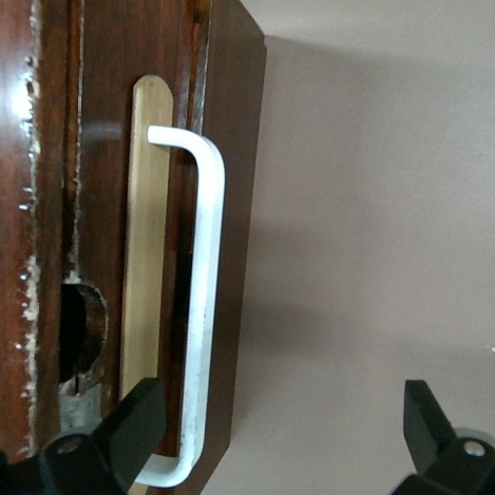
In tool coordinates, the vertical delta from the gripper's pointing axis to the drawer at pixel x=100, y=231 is 6.8 cm up.
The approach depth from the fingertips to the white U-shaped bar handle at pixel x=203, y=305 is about 1.7 cm.
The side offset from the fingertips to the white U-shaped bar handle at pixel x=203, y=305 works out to 3.6 cm to the left.
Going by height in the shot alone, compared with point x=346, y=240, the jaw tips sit lower.
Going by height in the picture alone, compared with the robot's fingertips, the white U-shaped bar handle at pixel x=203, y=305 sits higher.
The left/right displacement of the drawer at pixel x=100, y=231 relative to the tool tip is 6.8 cm to the left.
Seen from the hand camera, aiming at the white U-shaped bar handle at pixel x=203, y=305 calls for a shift up.
